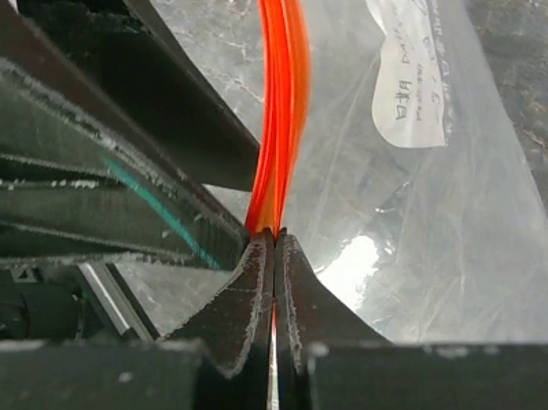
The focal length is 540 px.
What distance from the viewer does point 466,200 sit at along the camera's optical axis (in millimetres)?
346

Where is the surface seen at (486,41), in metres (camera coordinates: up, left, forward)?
(0.110, -0.144, 0.353)

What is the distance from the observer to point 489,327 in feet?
1.090

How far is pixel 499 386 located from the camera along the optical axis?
0.107 ft

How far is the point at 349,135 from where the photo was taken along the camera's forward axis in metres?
0.378

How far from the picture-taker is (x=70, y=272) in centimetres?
47.0

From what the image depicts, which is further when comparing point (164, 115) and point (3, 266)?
point (164, 115)

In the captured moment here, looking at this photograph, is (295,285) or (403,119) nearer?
(295,285)

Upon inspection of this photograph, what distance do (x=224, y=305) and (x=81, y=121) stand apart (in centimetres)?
5.2

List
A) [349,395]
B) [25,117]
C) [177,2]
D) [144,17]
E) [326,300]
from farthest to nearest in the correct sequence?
[177,2] > [144,17] > [25,117] > [326,300] > [349,395]

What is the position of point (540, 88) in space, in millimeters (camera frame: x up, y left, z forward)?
(75, -171, 336)

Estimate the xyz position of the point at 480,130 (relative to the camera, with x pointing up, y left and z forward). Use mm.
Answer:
(49, -135, 346)

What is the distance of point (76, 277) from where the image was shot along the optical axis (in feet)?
1.528

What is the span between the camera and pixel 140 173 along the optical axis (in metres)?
0.124

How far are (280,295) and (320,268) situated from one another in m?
0.283

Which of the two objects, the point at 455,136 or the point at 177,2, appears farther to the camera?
the point at 177,2

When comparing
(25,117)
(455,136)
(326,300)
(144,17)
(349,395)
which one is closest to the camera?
(349,395)

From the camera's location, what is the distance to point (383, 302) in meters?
0.360

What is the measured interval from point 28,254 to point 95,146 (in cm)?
3.6

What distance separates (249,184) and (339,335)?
9.1cm

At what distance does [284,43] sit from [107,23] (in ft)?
0.160

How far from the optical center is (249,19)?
0.433 metres

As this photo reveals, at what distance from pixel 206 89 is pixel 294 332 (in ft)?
0.297
